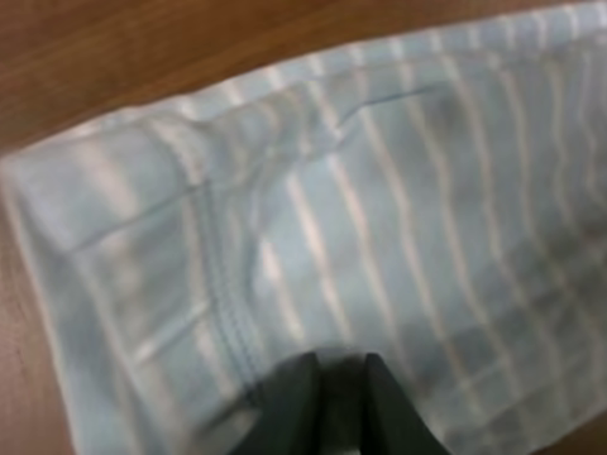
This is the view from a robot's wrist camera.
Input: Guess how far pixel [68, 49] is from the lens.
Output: 9cm
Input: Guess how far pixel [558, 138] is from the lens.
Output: 11cm
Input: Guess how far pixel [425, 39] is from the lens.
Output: 10cm
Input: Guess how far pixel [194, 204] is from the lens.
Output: 9cm
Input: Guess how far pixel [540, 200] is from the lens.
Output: 11cm
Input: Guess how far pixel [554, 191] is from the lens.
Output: 11cm
